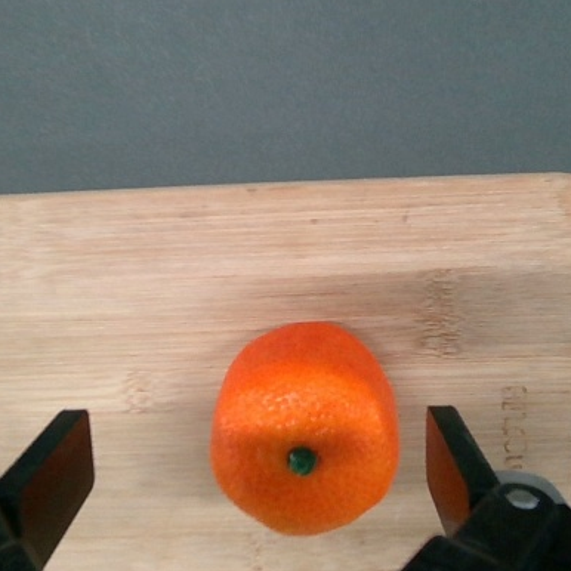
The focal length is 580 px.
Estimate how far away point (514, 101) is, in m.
0.231
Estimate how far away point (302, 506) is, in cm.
18.3
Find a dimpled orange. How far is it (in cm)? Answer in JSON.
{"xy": [305, 429], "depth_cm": 18.0}
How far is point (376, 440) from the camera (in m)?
0.181
